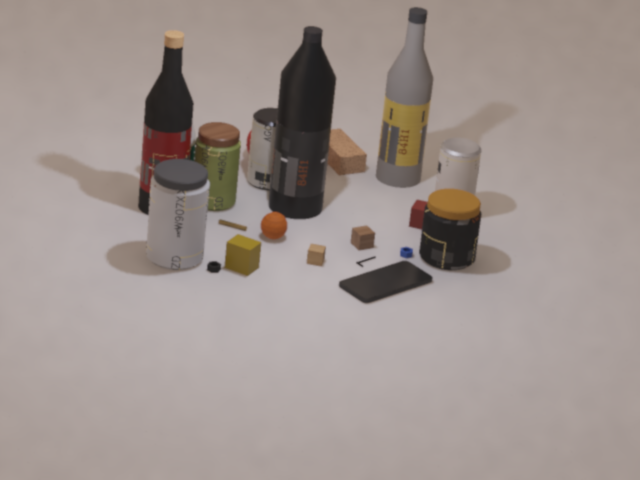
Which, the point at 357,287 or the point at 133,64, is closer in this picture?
the point at 357,287

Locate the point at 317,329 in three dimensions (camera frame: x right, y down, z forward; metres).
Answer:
(-0.004, 0.132, 3.737)

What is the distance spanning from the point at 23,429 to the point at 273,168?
78.7cm

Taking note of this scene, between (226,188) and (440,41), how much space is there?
33.86 inches

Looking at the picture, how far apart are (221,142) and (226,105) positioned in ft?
1.394

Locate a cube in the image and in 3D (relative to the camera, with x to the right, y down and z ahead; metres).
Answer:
(362,237), at (0.067, -0.004, 3.960)

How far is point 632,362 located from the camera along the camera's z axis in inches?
147.20

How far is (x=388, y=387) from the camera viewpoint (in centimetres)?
360.9

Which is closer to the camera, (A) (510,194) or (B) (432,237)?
(B) (432,237)

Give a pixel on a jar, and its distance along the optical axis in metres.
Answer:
(219, 162), 3.996 metres

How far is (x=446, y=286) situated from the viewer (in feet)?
12.771

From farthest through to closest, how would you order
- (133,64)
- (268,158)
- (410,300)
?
(133,64)
(268,158)
(410,300)

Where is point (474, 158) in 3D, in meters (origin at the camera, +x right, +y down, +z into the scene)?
(0.247, -0.130, 4.042)

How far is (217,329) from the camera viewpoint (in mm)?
3710

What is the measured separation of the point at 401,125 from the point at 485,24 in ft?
2.509

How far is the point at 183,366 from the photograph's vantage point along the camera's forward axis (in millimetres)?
3607

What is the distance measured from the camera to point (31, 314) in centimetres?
369.7

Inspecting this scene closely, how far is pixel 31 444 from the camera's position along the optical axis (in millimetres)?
3391

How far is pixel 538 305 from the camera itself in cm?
386.7
